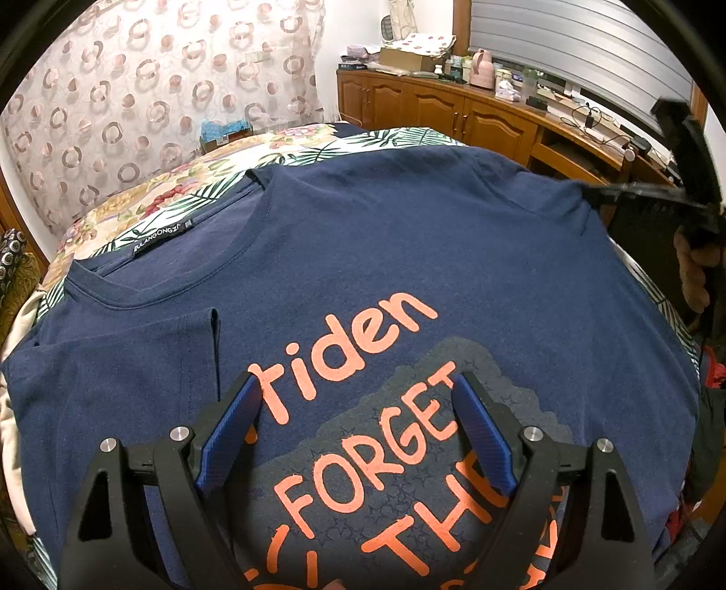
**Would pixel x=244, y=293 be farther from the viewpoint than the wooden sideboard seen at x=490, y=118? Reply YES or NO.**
NO

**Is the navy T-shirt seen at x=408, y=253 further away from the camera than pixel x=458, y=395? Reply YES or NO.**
YES

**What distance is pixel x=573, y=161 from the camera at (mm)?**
723mm

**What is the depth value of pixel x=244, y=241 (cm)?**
17.0cm

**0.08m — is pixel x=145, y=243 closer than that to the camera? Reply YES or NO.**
NO

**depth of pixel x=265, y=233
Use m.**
0.173m

